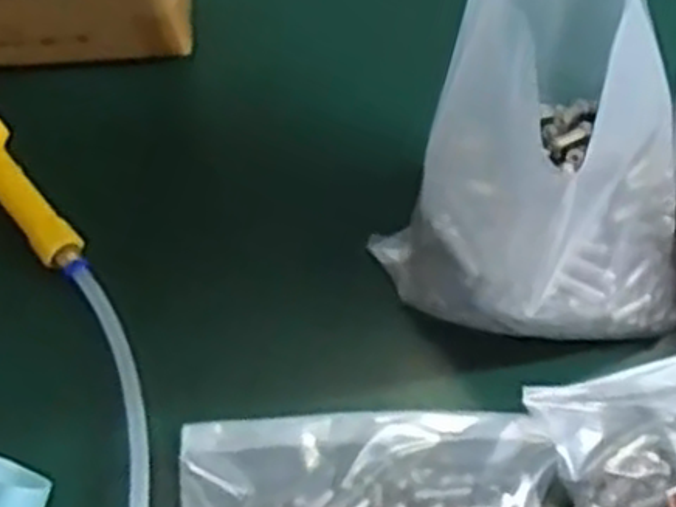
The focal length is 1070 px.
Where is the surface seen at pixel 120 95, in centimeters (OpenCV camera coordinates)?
(-13.3, -9.9, 67.0)

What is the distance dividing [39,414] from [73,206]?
14.0 centimetres

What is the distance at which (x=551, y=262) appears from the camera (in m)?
0.45

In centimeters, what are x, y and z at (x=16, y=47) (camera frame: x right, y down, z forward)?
(-18.6, -12.1, 63.6)

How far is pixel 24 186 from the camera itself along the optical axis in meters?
0.62

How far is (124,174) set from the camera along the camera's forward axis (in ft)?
2.22

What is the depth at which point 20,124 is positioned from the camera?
2.138 feet

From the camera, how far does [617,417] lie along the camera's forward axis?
534 mm

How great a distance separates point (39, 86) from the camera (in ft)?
2.14

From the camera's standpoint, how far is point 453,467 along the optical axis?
0.53m

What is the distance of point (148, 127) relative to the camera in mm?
678

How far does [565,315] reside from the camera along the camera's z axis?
50.1 cm

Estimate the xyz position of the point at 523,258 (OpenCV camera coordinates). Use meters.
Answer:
(0.080, 0.002, 0.454)

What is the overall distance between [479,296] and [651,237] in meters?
0.09
